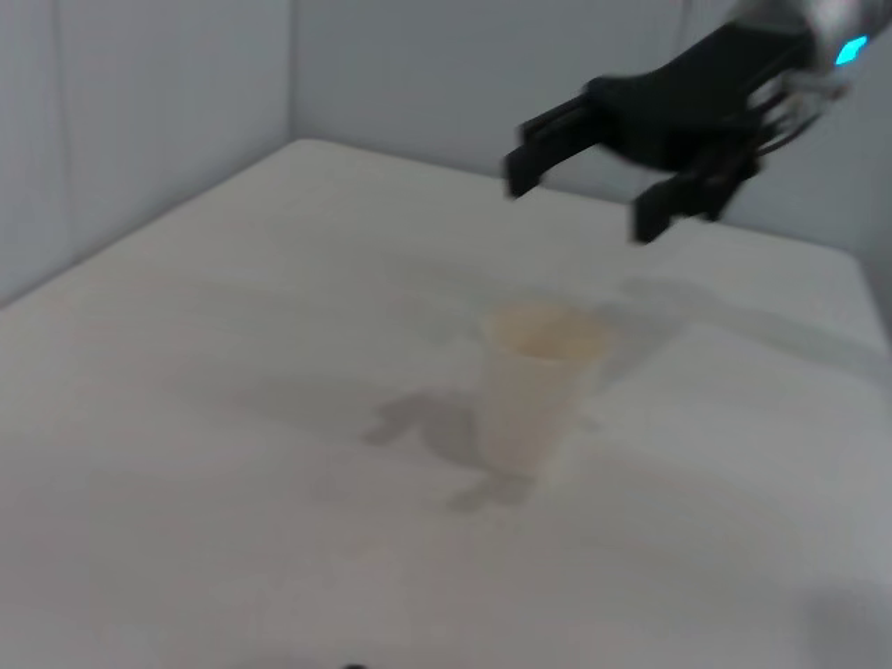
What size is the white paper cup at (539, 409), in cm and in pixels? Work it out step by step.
Real size ≈ 9.6 cm
Endpoints: (534, 476), (547, 305)
Size in pixels = √((547 - 534)² + (476 - 305)²) = 171 px
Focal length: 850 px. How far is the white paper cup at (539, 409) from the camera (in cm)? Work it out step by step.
Depth = focal length · real size / size in pixels = 850 · 9.6 / 171 = 47.7 cm
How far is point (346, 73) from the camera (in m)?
0.895
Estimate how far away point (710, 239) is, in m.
0.846
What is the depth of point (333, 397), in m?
0.519
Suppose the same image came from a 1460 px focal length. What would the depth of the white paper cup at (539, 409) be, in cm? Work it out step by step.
Depth = focal length · real size / size in pixels = 1460 · 9.6 / 171 = 82.0 cm
